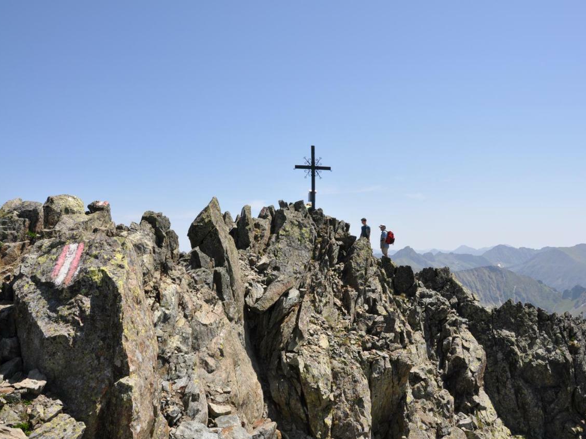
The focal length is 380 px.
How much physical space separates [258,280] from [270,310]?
239cm

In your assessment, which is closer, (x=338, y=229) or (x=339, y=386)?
(x=339, y=386)

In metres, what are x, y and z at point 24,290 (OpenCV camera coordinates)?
(-9.87, 2.63, 14.41)

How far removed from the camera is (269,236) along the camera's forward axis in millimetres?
30091

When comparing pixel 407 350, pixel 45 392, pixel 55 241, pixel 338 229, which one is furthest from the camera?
pixel 338 229

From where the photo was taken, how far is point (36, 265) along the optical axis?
1530 cm

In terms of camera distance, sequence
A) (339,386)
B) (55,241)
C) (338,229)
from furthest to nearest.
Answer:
(338,229)
(339,386)
(55,241)

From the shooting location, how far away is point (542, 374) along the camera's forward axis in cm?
3633

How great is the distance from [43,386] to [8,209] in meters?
12.7

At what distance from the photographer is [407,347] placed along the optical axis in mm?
28401

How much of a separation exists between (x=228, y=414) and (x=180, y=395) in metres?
2.54

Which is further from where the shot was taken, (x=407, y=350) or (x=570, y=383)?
(x=570, y=383)

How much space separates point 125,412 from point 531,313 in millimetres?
41057

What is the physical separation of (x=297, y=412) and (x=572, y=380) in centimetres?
3027

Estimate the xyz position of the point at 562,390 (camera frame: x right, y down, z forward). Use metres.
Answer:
(26.03, 16.54, 35.83)

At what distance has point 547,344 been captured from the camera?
1492 inches

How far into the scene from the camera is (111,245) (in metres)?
15.7

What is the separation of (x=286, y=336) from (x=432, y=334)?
17.5 metres

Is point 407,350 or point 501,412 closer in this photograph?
point 407,350

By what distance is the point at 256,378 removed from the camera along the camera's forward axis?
21.8 meters

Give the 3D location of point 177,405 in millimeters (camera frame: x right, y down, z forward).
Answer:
(-4567, 7391, 15265)

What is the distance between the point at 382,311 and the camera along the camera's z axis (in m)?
29.0

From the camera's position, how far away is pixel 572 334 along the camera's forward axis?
38.5m
